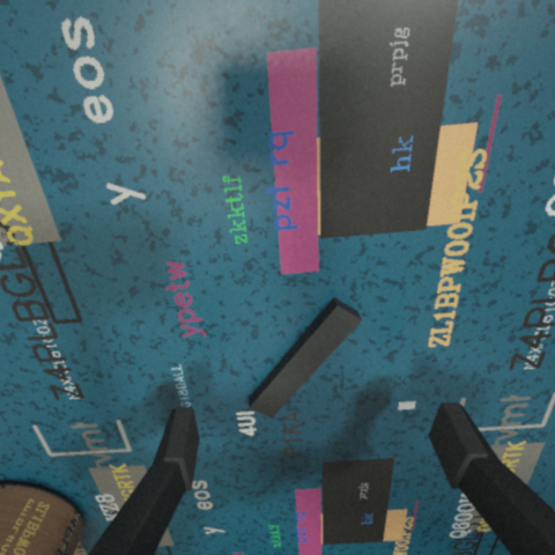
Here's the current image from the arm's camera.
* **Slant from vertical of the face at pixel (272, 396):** 90°
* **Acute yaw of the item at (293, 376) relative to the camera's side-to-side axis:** 56°
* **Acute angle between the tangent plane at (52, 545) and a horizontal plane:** 90°
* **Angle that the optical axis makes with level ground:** 63°
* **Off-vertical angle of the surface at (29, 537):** 0°
